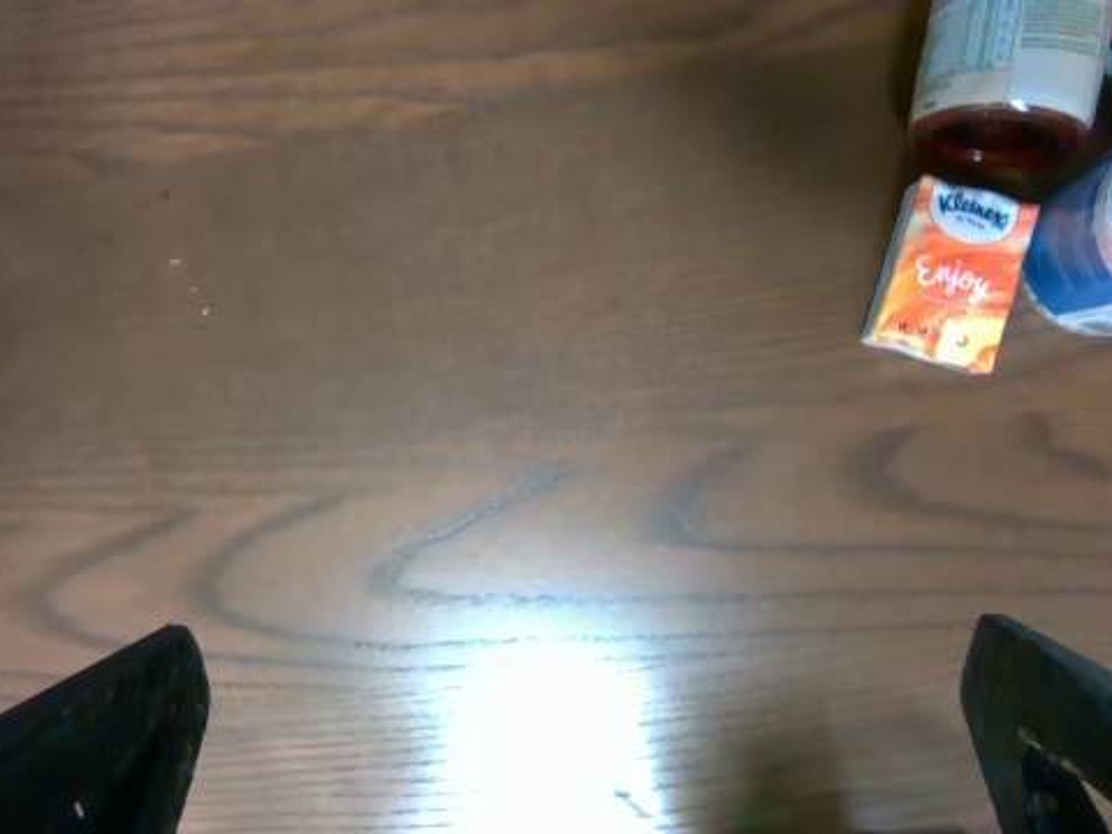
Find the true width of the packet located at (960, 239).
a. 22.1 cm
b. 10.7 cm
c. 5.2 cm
c.
